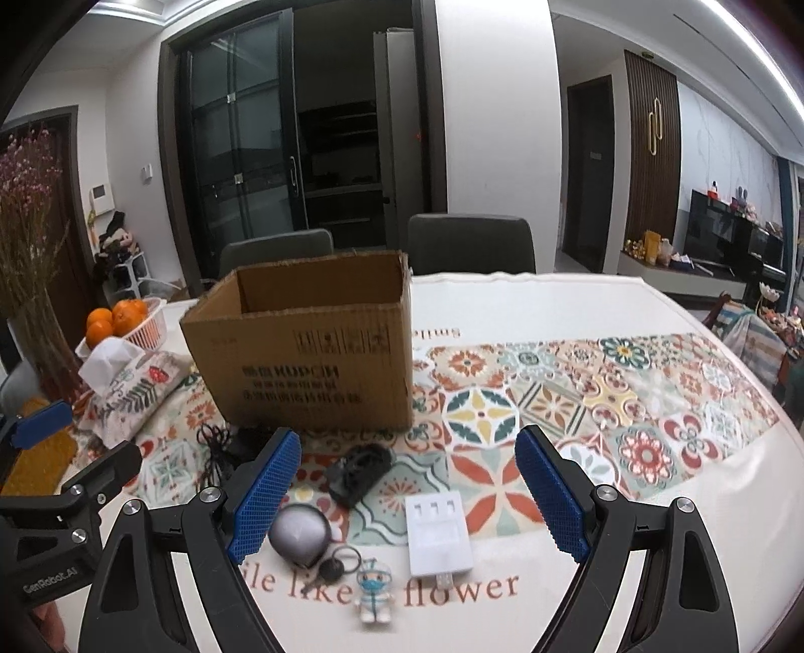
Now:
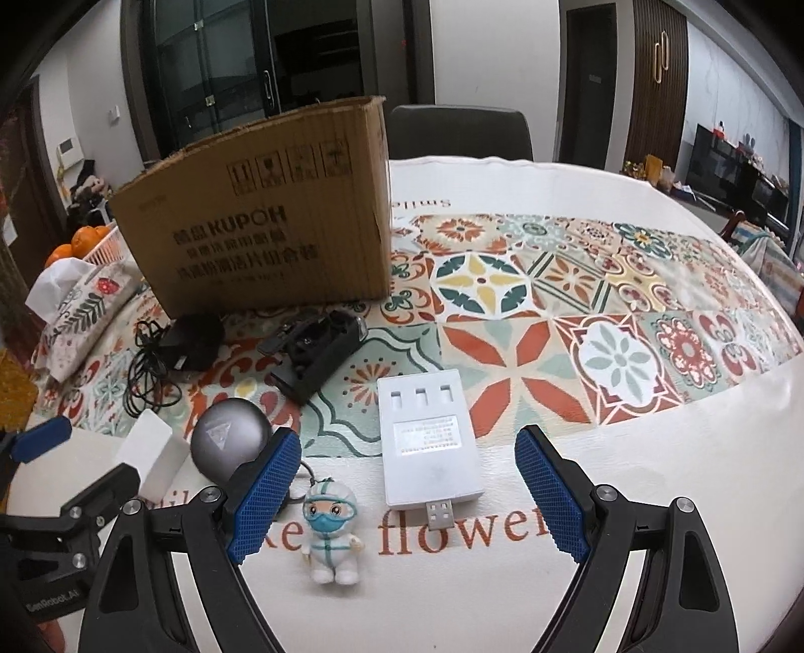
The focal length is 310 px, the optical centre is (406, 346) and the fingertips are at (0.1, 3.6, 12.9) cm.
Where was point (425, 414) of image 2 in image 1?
[436, 520]
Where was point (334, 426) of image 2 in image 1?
[373, 524]
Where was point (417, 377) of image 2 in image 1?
[432, 496]
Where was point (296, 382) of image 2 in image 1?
[346, 494]
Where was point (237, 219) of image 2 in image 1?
[299, 369]
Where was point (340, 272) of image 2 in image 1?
[376, 412]
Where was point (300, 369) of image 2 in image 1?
[349, 486]
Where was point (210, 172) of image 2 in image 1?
[279, 332]
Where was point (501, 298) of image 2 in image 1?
[495, 430]
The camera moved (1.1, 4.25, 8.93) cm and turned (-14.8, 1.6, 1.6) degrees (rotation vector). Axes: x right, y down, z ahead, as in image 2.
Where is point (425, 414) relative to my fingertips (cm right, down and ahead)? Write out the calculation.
Match in image 1: (436, 520)
Lens distortion: too large to triangulate
Estimated depth ≈ 16.0 cm
Right of the camera = (x − centre x) × depth / focal length = (425 − 406) × 16.0 / 310 = 1.0 cm
Down from the camera = (y − centre y) × depth / focal length = (414 − 346) × 16.0 / 310 = 3.5 cm
Offset = (right, down, depth) − fingertips = (1.0, 3.5, 16.0) − (0.1, 3.6, 12.9) = (0.9, -0.1, 3.1) cm
Would closing now pinch that exact spot? no
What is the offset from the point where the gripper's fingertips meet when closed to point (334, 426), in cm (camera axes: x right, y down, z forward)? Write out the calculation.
Match in image 1: (373, 524)
Lens distortion: significant, but it mostly cancels in the depth
Without the rotation = (373, 524) rotated by (14.8, -1.6, -1.6) degrees = (371, 431)
Parallax in x = 371 − 334 = 37 px
Pixels from centre = 371 − 406 = -35 px
Depth = (focal length × move right − pixels from centre × move ahead) / parallax = (310 × 1.1 − (-35) × 8.93) / 37 = (341 − (-312.55)) / 37 = 653.55 / 37 = 17.7 cm
Right of the camera ≈ -4.3 cm
Down from the camera ≈ 4.8 cm
Offset = (right, down, depth) − fingertips = (-4.3, 4.8, 17.7) − (0.1, 3.6, 12.9) = (-4.4, 1.2, 4.8) cm
Would closing now pinch that exact spot? no
